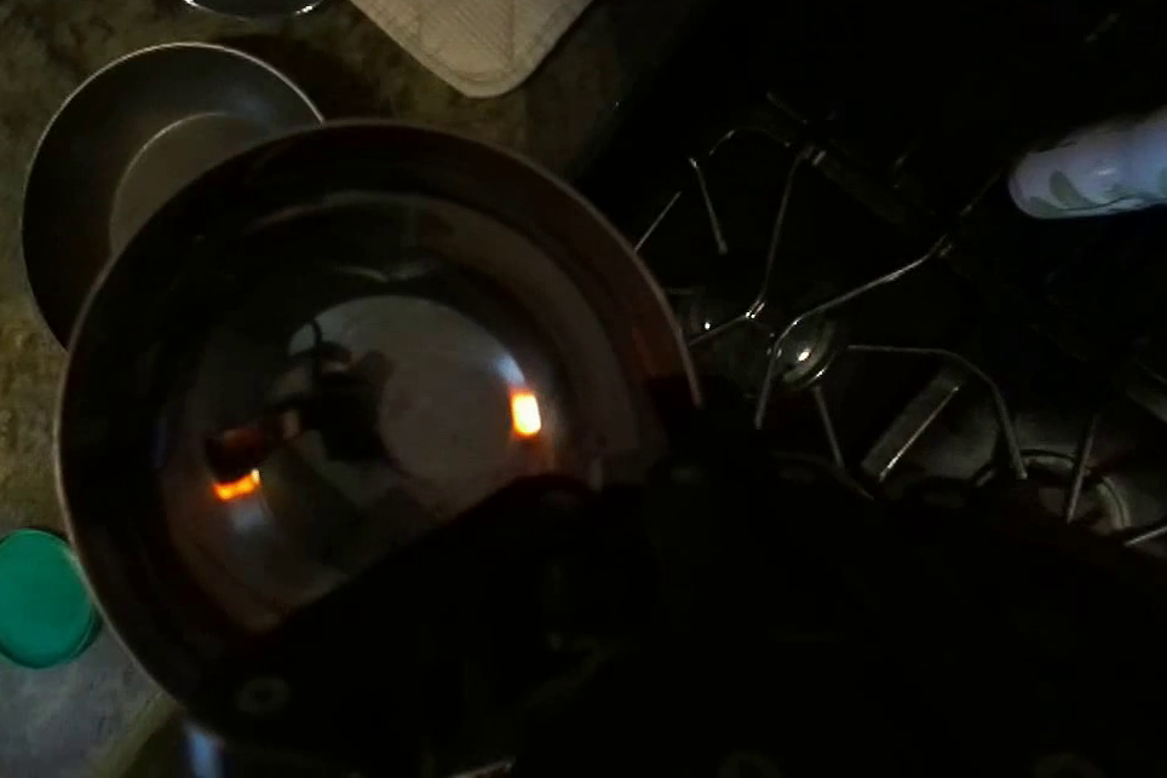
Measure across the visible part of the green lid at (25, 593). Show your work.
True size: about 8.5 cm
Edge pixels: (2, 537), (56, 665)
Size in pixels = sqrt((56 - 2)^2 + (665 - 537)^2) = 139 px
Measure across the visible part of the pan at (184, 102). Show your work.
True size: about 17.7 cm
Edge pixels: (23, 255), (253, 57)
Size in pixels = sqrt((253 - 23)^2 + (255 - 57)^2) = 303 px
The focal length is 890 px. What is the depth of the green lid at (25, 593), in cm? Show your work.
Distance from the camera = focal length * true size / size in pixels = 890 * 8.5 / 139 = 54.4 cm
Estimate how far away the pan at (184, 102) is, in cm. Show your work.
Distance from the camera = focal length * true size / size in pixels = 890 * 17.7 / 303 = 52.0 cm
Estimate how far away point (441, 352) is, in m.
0.211
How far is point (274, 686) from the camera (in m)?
0.086
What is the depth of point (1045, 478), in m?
0.565
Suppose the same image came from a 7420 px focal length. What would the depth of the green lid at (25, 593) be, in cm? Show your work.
Distance from the camera = focal length * true size / size in pixels = 7420 * 8.5 / 139 = 453.7 cm
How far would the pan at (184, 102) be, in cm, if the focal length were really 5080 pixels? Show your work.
Distance from the camera = focal length * true size / size in pixels = 5080 * 17.7 / 303 = 296.8 cm
